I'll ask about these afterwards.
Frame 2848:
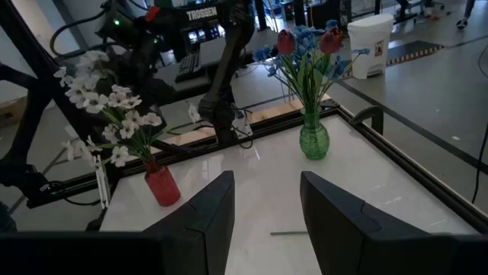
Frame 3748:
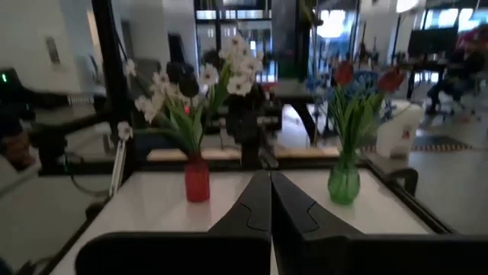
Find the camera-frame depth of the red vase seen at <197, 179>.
58.1 cm
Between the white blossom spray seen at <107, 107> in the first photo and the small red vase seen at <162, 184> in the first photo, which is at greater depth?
The small red vase
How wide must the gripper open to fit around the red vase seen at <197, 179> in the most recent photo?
5.8 cm
